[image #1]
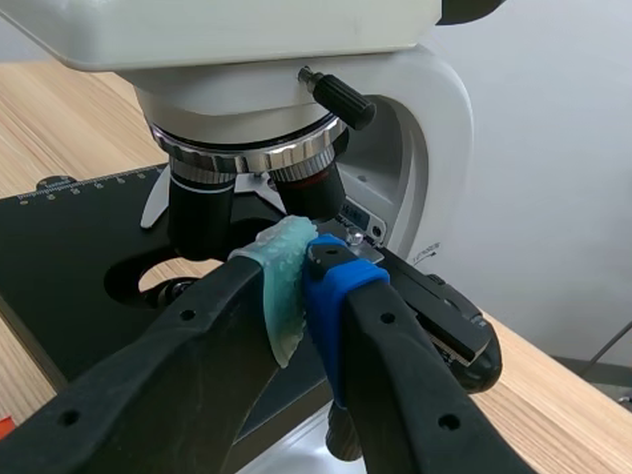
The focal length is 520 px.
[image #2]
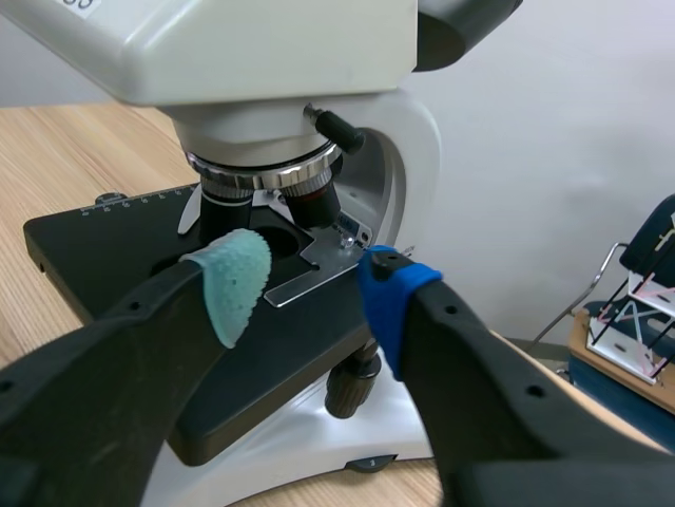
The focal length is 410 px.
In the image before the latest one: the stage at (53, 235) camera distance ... 20 centimetres
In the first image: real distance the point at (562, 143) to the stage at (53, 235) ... 117 centimetres
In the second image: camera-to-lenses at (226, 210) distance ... 19 centimetres
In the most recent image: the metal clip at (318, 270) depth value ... 21 centimetres
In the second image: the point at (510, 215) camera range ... 125 centimetres
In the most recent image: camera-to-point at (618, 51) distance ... 96 centimetres
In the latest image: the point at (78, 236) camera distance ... 19 centimetres
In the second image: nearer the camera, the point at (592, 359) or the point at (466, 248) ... the point at (592, 359)
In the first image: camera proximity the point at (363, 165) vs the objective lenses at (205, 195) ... the objective lenses at (205, 195)
